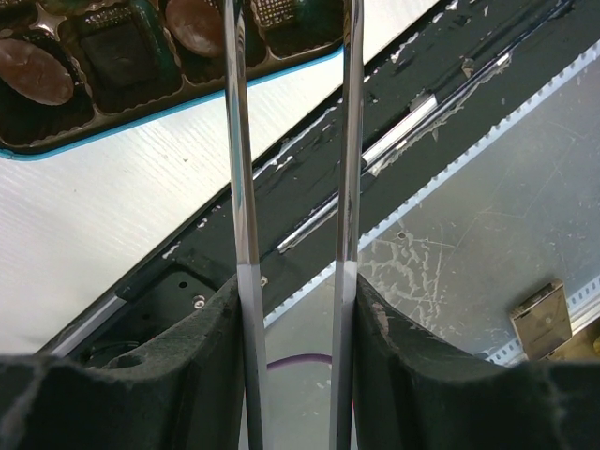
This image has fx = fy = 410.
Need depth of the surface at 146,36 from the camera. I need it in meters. Close to 0.202 meters.
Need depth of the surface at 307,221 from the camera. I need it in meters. Close to 0.325 meters.
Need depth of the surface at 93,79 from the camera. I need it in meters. Close to 0.195 meters.
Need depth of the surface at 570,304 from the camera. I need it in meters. Close to 0.569 meters.
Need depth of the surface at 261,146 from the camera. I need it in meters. Close to 0.281 meters.
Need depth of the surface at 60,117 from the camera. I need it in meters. Close to 0.200 meters.
